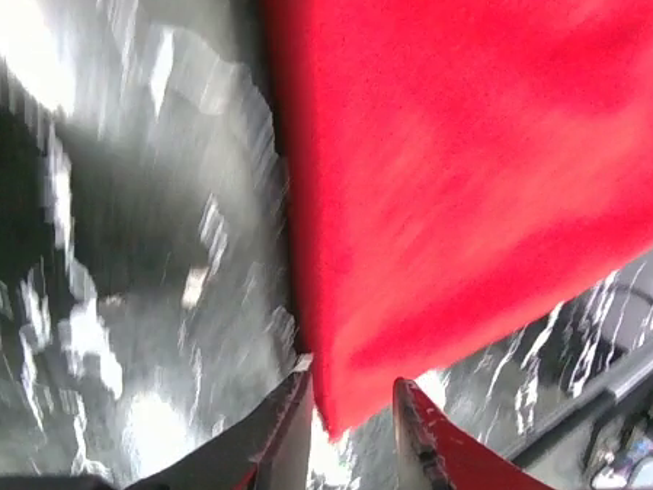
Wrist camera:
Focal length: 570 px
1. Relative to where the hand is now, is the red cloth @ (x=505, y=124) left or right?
Right.
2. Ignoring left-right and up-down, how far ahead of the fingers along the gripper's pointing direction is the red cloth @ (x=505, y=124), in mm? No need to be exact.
Roughly 91 millimetres.
